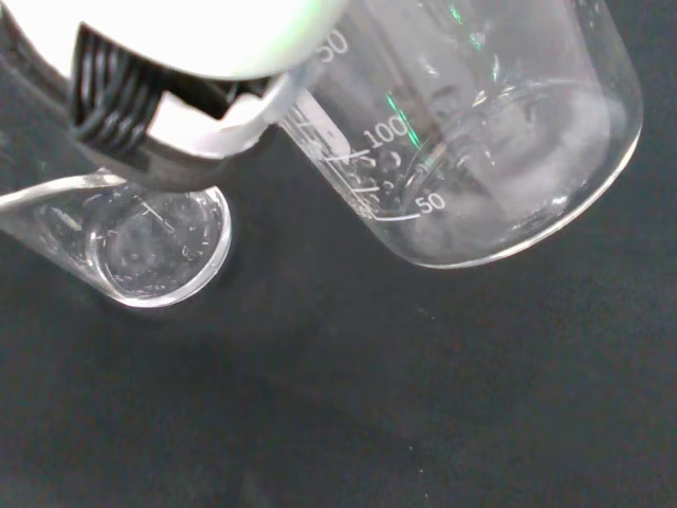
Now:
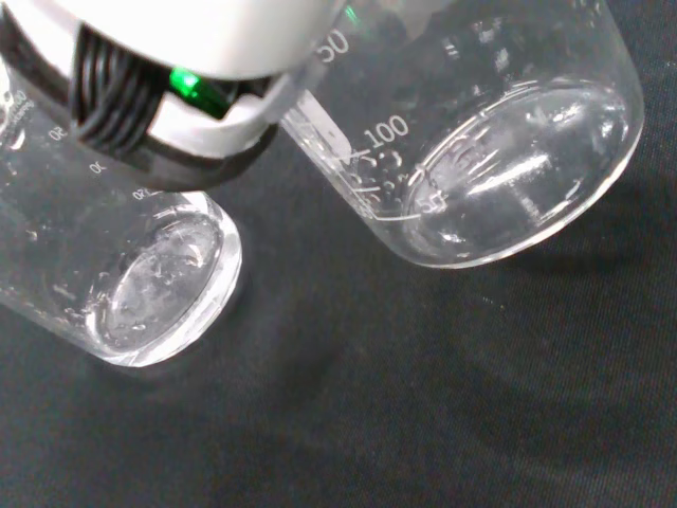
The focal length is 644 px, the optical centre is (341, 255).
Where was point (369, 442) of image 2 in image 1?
[338, 391]
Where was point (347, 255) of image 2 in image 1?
[320, 248]
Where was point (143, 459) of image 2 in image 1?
[158, 382]
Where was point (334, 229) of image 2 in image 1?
[309, 223]
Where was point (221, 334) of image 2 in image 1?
[216, 293]
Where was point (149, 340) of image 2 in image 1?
[156, 289]
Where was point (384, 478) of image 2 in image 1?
[348, 415]
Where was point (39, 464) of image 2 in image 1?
[58, 374]
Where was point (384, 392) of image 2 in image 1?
[348, 358]
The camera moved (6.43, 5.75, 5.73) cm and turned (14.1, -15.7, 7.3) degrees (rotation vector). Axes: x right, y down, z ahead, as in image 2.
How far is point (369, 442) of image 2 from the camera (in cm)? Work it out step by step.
Match in image 1: (338, 391)
Lens distortion: small
With the camera's turn undone = (338, 391) rotated by (-14.1, 15.7, -7.3) degrees = (559, 567)
Disparity in x = 559 - 369 = 190 px
Pixels from centre = 559 - 341 = 218 px
Depth = (focal length × move right - pixels from centre × move ahead) / disparity = (644 × 6.43 - 218 × 5.73) / 190 = (4140.92 - 1249.14) / 190 = 2891.78 / 190 = 15.2 cm
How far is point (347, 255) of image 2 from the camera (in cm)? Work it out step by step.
Match in image 1: (320, 248)
Lens distortion: small
With the camera's turn undone = (320, 248) rotated by (-14.1, 15.7, -7.3) degrees = (512, 403)
Disparity in x = 512 - 347 = 165 px
Pixels from centre = 512 - 341 = 171 px
Depth = (focal length × move right - pixels from centre × move ahead) / disparity = (644 × 6.43 - 171 × 5.73) / 165 = (4140.92 - 979.83) / 165 = 3161.09 / 165 = 19.2 cm
